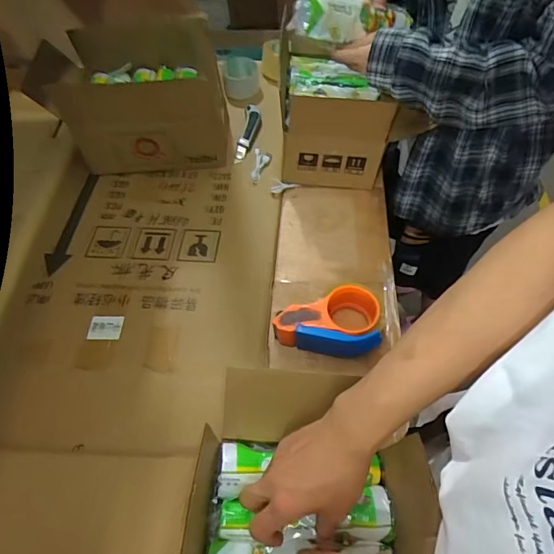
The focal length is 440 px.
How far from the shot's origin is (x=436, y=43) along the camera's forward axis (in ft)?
1.942

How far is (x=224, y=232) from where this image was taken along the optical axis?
2.567 feet

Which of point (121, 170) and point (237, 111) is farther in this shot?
point (237, 111)

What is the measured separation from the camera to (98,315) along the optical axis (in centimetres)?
69.2

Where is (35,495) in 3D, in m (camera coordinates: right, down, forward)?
(-0.307, 0.279, 0.551)

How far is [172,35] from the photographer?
828 mm

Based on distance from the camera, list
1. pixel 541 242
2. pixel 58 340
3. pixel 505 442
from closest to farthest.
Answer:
pixel 505 442 → pixel 541 242 → pixel 58 340

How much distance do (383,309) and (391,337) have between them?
0.046m

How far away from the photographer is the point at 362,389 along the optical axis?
0.366 metres

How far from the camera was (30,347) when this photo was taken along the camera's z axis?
66.9 centimetres

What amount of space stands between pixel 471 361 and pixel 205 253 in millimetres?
510

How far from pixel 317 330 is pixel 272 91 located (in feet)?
2.119

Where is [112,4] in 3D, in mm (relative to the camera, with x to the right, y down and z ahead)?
(-380, -629, 1020)

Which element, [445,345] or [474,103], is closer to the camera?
[445,345]

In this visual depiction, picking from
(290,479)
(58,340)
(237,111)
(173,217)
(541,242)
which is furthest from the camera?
(237,111)

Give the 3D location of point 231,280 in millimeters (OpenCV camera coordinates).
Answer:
(-76, 5, 728)

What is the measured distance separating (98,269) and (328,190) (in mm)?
441

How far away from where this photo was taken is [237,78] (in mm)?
1010

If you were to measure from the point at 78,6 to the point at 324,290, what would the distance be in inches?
35.13

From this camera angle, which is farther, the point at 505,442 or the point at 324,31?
the point at 324,31

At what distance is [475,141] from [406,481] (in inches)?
22.56

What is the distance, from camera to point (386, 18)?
2.060ft

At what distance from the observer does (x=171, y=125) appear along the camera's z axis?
0.790 m
